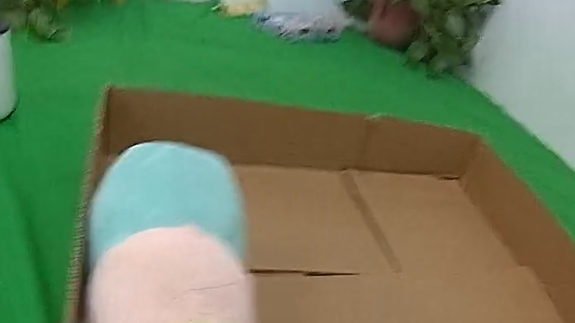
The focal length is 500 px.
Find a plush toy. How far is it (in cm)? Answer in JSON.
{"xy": [170, 289], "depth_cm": 23.0}
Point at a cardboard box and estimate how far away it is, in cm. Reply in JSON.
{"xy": [381, 227], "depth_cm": 48.1}
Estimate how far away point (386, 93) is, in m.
0.87
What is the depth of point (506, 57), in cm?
98.5
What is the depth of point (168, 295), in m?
0.23
